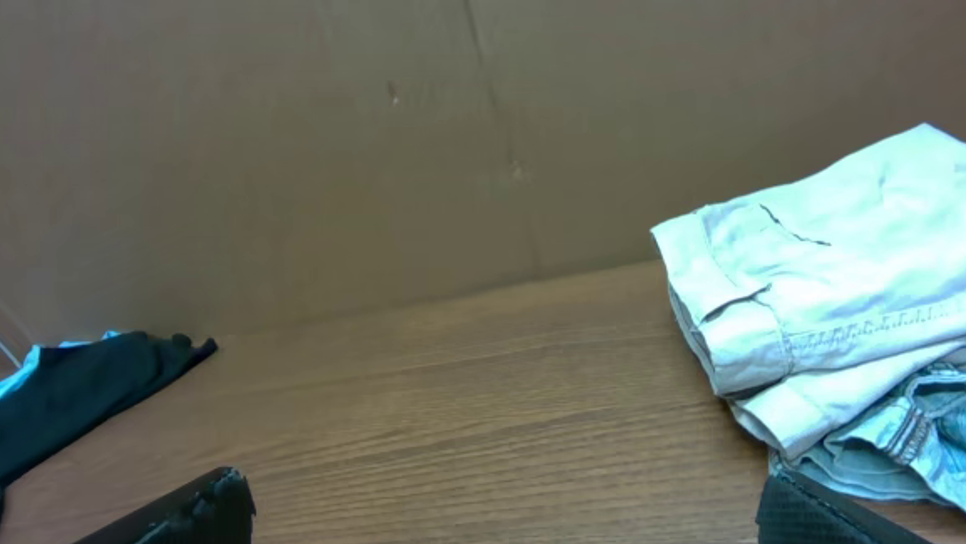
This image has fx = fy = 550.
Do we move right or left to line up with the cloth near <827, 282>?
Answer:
right
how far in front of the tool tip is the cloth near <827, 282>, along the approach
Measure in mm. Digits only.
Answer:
218
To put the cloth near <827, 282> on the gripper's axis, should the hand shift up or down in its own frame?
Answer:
down
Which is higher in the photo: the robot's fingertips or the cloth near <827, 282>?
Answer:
the cloth near <827, 282>
